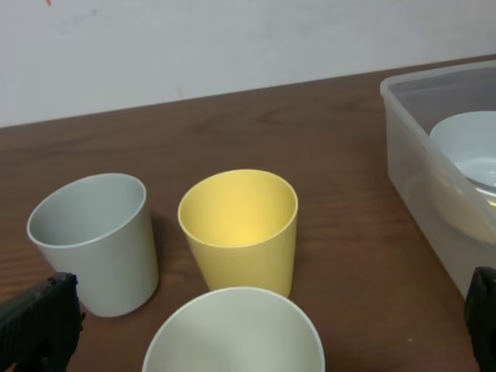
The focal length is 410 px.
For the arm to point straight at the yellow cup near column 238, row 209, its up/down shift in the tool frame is 10.0 centimeters down.
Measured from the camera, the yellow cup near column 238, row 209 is 30.0 centimeters away.
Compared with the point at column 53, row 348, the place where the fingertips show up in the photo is higher.
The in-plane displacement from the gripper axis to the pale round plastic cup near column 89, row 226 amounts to 13.3 centimeters left and 11.6 centimeters down.
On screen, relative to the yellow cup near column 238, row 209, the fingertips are lower.
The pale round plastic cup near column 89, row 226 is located 25.1 centimeters from the end effector's fingertips.
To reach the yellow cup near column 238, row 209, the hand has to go left.
